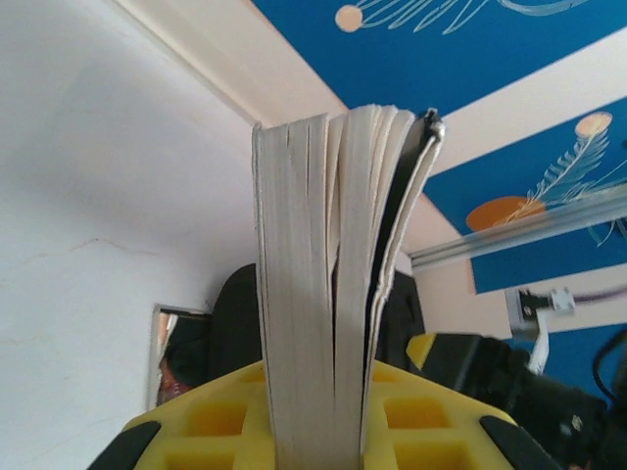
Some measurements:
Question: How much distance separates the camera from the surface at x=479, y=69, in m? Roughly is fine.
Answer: Roughly 0.56 metres.

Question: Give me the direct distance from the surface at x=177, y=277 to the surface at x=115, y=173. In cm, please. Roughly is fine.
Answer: It comes to 13 centimetres.

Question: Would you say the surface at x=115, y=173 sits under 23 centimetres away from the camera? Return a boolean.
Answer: false

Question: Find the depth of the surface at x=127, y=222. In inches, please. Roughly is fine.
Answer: Depth: 16 inches.

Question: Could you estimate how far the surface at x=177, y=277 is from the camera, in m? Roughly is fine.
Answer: The depth is 0.43 metres.

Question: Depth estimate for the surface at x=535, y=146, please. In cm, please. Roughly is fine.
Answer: Somewhere near 68 centimetres.

